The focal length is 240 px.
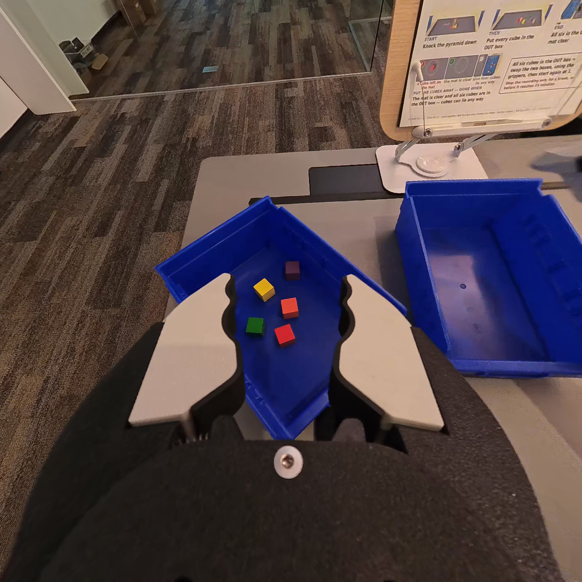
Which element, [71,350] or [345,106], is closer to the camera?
[71,350]

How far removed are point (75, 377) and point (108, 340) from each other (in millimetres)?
195

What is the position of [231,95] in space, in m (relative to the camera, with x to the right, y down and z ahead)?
(-0.554, -1.814, 2.261)

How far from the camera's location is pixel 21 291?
1.35 m

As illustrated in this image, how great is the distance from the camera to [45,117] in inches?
90.32

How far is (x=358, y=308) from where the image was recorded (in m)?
0.10

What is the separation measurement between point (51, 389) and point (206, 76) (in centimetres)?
297.3

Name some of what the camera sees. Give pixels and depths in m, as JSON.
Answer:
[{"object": "silver screw", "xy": [287, 462], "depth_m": 0.052}]

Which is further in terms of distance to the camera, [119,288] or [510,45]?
[119,288]

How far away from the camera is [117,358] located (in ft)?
3.74

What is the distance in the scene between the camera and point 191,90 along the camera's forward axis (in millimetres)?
2354

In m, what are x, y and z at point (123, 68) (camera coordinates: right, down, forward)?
(-1.861, -2.481, 2.718)

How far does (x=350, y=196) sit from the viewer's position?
21.15 inches

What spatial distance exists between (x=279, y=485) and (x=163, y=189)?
199.8 centimetres

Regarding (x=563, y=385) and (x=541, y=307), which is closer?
(x=563, y=385)

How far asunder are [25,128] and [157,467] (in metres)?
3.56

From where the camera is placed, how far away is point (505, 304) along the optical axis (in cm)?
40.3

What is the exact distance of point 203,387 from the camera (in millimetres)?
68
